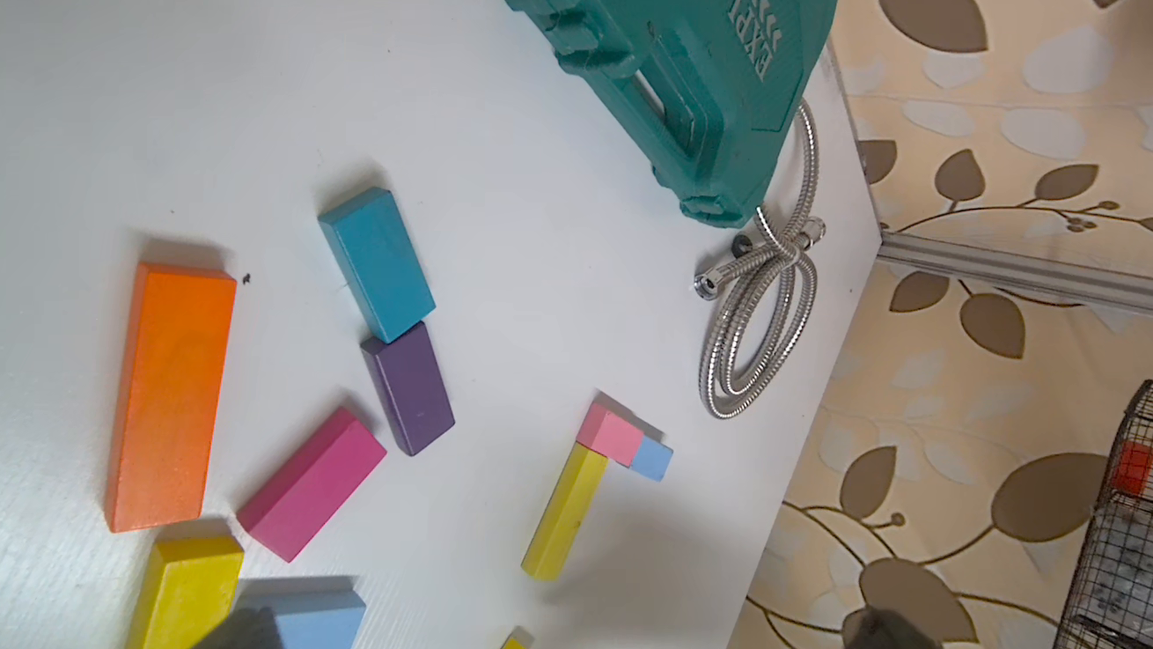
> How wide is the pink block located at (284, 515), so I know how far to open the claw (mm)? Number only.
30
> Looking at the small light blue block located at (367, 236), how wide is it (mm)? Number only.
31
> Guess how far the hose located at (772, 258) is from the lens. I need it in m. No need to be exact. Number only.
0.52
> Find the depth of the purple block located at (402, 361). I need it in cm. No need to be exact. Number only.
28
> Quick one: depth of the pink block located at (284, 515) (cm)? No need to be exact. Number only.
25
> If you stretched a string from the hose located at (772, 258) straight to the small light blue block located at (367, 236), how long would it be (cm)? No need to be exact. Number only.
38
